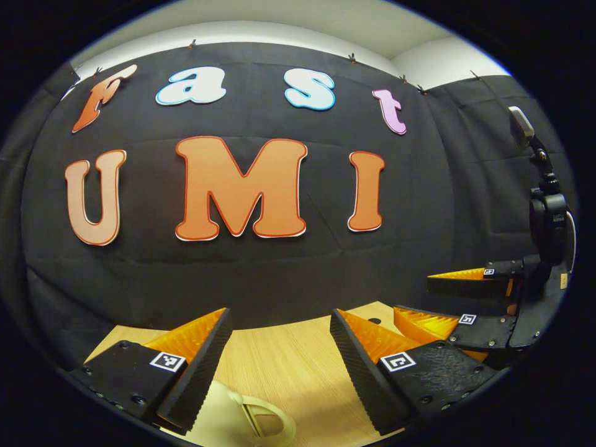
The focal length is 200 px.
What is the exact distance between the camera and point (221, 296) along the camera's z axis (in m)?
0.53

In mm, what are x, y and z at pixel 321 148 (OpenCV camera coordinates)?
(77, -267, 583)

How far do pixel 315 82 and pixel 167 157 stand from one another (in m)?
0.58

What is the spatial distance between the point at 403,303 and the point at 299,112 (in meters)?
1.03

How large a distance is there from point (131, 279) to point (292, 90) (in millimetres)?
867

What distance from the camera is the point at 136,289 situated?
434 mm

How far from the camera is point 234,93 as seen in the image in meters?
0.47

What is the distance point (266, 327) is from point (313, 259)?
327mm

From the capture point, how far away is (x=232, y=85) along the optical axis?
46.4cm

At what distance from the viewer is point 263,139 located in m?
0.52

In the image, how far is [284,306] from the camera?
1.995 feet

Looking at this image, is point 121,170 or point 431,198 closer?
point 121,170

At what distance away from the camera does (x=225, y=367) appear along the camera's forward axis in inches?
14.98

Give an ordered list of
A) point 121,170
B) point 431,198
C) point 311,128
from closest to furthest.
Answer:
point 121,170, point 311,128, point 431,198

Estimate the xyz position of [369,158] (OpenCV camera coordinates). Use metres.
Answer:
(0.257, -0.261, 0.644)

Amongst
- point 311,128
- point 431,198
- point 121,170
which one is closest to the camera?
point 121,170

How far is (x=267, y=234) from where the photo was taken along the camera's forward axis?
552mm

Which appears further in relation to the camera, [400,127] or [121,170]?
[400,127]

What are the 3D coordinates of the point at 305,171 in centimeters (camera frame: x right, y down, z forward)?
(2.5, -17.8, 57.5)

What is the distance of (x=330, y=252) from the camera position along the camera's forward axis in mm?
635

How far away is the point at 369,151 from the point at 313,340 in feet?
2.50

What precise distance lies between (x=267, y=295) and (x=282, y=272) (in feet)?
0.32
